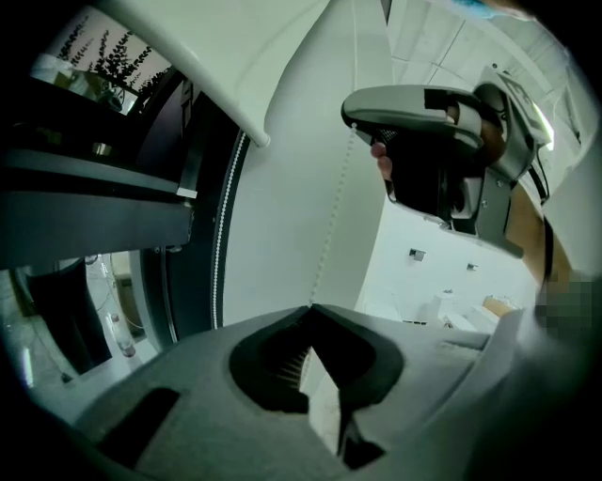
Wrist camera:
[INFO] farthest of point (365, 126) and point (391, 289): point (391, 289)
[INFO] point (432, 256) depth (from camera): 1.5 metres
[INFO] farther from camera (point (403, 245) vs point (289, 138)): point (403, 245)
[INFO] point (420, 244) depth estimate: 1.5 metres
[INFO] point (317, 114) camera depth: 0.2 metres
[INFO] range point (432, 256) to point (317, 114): 2.1 metres
